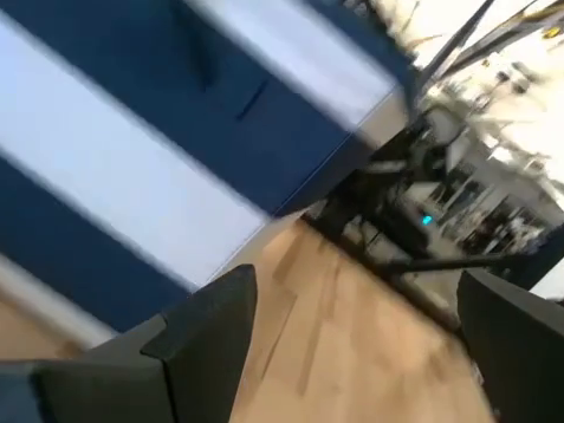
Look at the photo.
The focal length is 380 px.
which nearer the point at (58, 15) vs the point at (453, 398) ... point at (58, 15)
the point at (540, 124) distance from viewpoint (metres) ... 3.71
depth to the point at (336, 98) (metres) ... 0.19
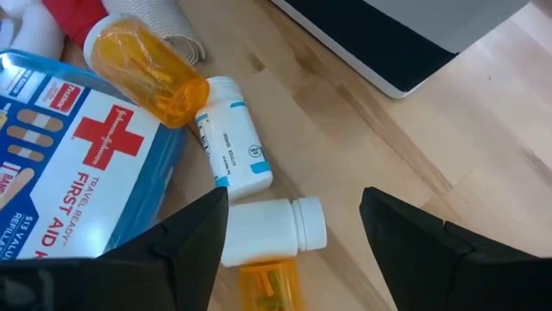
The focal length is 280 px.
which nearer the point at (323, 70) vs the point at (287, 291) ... point at (287, 291)
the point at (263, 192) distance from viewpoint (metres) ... 0.22
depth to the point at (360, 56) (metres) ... 0.23
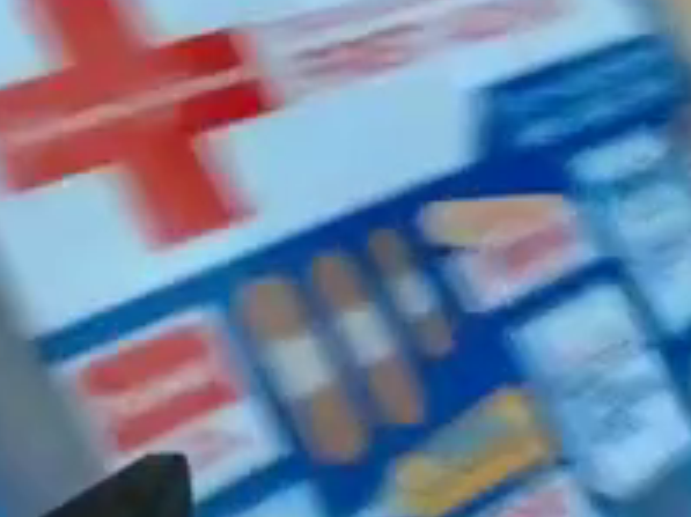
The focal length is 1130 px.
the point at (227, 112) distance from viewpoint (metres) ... 0.17
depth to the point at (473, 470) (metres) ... 0.16
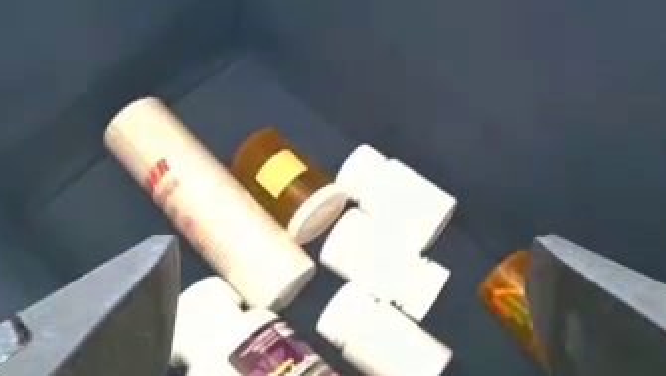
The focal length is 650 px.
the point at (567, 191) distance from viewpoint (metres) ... 0.35
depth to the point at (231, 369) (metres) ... 0.31
